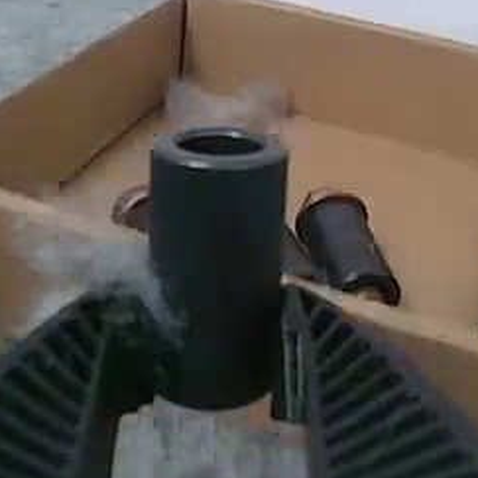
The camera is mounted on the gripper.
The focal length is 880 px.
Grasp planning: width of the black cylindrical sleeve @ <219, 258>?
1.7 cm
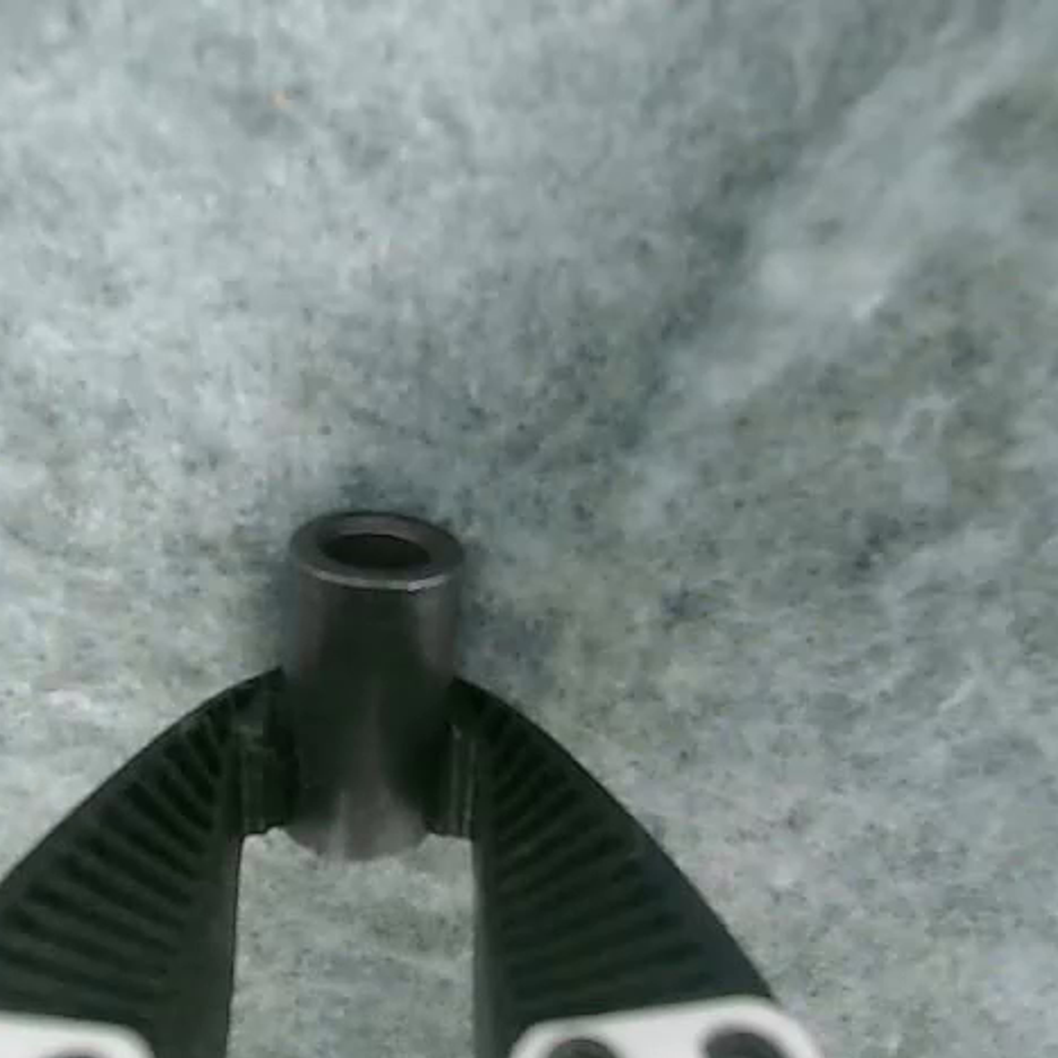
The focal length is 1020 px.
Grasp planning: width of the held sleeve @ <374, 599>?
1.7 cm
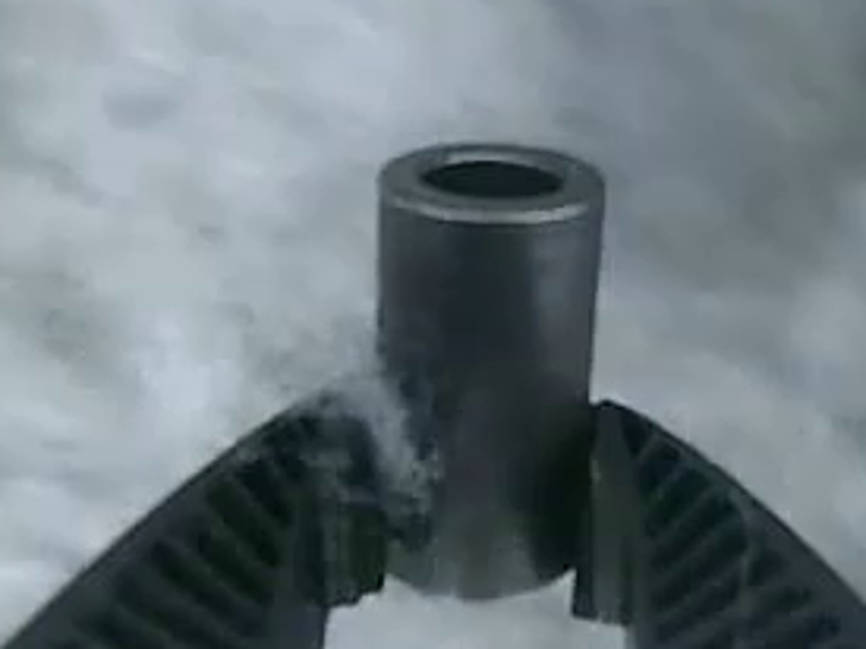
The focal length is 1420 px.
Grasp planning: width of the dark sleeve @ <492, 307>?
1.7 cm
